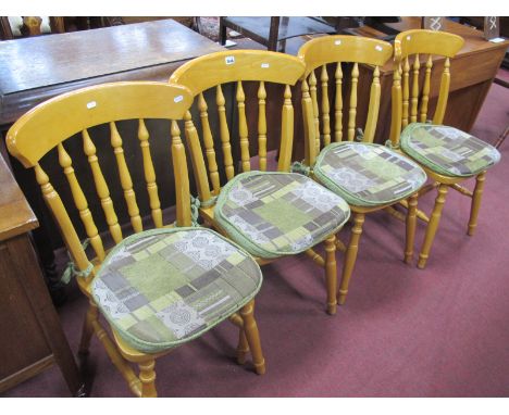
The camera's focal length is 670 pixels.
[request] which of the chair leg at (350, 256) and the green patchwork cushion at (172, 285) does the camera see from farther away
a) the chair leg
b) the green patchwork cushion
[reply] a
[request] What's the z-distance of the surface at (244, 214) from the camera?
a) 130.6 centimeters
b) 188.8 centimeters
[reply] b
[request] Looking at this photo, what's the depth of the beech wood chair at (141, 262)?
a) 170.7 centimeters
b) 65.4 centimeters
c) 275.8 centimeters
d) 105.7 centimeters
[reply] a
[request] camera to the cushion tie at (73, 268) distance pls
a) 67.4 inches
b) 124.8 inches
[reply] a
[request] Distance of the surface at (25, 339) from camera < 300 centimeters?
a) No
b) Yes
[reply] b
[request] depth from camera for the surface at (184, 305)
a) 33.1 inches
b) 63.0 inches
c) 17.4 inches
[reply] b
